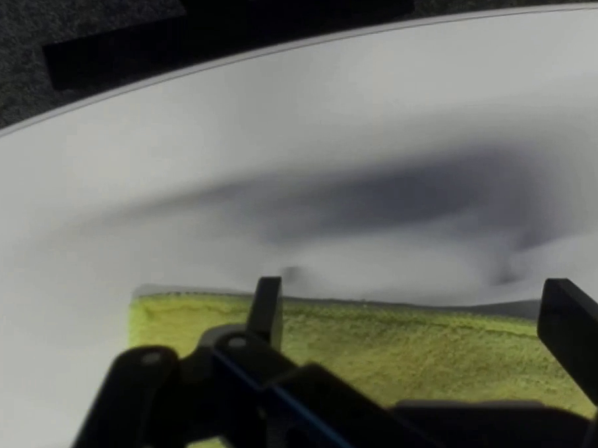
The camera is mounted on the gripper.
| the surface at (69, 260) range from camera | 171 mm |
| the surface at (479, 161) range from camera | 166 mm |
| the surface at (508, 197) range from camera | 168 mm |
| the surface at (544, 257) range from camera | 171 mm |
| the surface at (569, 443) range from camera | 83 mm |
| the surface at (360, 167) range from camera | 166 mm |
